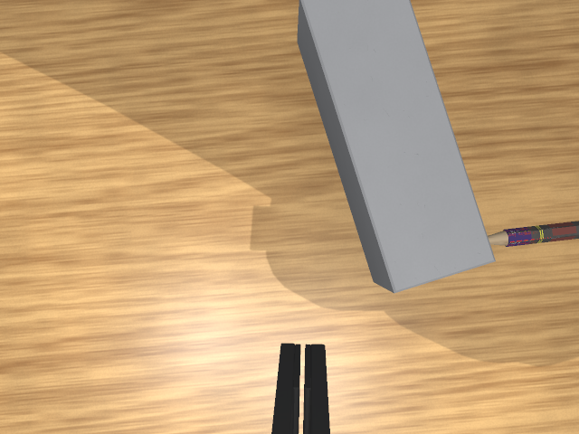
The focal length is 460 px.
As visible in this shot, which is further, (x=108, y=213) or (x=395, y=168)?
(x=108, y=213)

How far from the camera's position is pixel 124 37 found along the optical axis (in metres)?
0.245

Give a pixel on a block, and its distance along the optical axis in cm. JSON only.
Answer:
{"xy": [392, 141], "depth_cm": 19.5}

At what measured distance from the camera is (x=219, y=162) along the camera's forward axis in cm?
24.3

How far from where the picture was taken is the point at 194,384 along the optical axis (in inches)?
9.39

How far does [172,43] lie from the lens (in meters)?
0.245

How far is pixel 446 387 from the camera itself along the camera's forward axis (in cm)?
23.9

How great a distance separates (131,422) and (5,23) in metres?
0.221

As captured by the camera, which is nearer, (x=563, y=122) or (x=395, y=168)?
(x=395, y=168)

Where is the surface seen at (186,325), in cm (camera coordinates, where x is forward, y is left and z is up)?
(24.0, 5.4, -5.6)

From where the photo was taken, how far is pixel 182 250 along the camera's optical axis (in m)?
0.241

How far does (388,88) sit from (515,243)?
108mm

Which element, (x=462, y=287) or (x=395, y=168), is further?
(x=462, y=287)

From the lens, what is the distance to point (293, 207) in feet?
0.795

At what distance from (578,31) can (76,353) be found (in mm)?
317

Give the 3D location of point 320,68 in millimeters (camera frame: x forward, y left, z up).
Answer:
(201, -14, 65)

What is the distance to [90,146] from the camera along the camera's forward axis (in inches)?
9.57

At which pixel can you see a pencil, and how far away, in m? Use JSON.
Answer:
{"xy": [536, 234], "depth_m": 0.234}

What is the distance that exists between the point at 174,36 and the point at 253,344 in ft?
0.555
